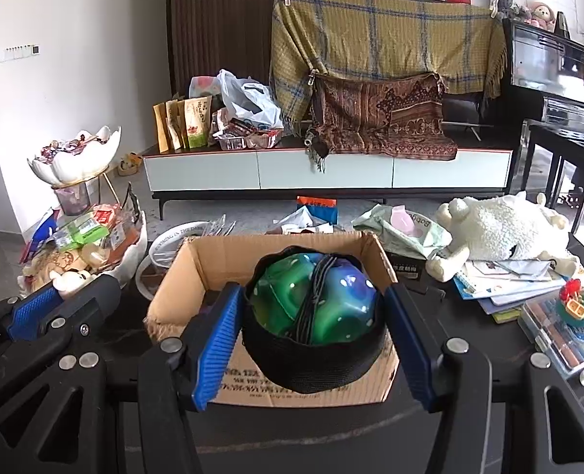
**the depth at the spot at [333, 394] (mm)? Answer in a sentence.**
The scene depth at the spot at [333, 394] is 283 mm.

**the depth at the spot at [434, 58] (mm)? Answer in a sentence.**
The scene depth at the spot at [434, 58] is 1173 mm.

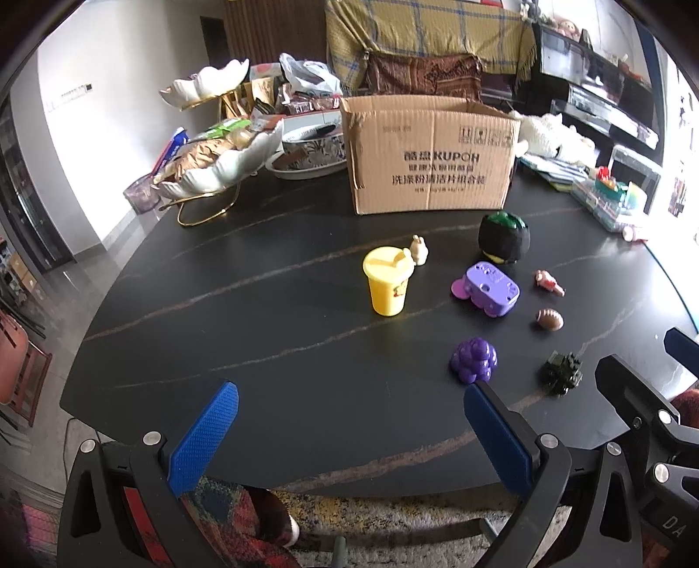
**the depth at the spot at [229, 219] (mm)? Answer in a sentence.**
The scene depth at the spot at [229, 219] is 417 mm.

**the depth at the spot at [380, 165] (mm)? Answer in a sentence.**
The scene depth at the spot at [380, 165] is 305 mm.

